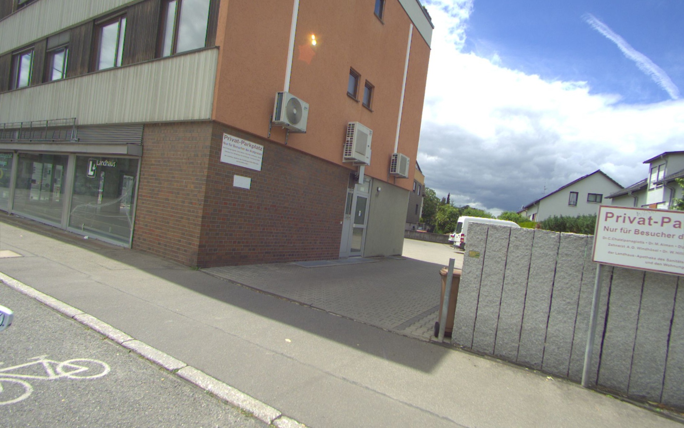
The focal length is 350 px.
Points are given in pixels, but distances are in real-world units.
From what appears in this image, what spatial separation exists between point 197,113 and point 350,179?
19.0 ft

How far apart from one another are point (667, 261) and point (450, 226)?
197ft

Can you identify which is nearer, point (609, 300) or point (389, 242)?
point (609, 300)

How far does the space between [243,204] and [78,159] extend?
6.35 meters

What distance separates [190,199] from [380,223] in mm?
8288

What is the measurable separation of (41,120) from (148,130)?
20.5 ft

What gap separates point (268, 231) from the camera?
897cm

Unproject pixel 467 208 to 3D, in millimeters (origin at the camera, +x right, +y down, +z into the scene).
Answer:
(22150, -2551, 62899)

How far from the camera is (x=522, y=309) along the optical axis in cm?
426

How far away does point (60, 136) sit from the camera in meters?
11.0

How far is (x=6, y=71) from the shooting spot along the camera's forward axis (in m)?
14.2

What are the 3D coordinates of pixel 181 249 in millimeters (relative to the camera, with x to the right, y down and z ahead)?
(-3497, 543, 7584)

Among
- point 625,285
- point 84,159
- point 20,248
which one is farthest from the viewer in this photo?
point 84,159

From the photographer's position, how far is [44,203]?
18.8 m

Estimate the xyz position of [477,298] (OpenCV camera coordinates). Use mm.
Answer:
(1724, 925, 4520)

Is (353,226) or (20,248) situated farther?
(353,226)

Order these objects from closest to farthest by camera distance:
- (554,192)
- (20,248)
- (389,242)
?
(20,248), (389,242), (554,192)

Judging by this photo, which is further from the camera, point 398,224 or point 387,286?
point 398,224

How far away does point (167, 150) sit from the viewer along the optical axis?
807cm

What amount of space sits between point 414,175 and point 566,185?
37341mm

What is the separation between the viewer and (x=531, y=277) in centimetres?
422

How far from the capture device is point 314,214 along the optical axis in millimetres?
10526

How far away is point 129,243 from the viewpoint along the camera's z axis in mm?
8807
